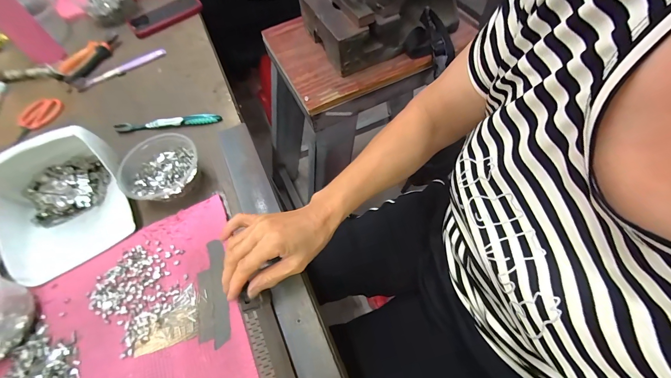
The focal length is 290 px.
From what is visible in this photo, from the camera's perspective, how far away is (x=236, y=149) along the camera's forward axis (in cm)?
45.4

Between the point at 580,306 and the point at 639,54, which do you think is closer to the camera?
the point at 639,54

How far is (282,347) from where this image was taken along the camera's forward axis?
11.90 inches

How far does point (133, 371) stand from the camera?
30.4 cm

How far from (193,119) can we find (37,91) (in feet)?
1.220

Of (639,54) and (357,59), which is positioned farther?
(357,59)

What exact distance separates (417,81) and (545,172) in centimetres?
44.0

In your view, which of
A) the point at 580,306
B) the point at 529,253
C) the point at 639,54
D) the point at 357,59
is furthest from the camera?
the point at 357,59

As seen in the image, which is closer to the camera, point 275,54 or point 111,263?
point 111,263

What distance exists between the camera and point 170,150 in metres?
0.429

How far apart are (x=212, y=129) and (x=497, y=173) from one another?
43.1 cm

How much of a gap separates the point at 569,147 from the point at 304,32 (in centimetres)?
62.4

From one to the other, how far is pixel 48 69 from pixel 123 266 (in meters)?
0.521

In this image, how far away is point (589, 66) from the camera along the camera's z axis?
0.176 meters

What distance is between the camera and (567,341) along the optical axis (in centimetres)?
19.7

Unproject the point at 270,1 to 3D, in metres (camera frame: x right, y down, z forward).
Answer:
(-0.252, -0.730, 1.116)

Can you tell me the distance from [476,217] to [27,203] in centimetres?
60.9

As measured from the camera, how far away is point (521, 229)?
0.238 meters

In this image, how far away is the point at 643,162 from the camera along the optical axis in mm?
154

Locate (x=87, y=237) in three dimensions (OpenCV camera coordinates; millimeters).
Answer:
(-346, 67, 399)

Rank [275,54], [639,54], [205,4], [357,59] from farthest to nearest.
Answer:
[205,4] > [275,54] > [357,59] > [639,54]

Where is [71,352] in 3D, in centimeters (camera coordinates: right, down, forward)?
(-29.2, 18.1, 31.7)

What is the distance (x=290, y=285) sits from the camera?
0.338m
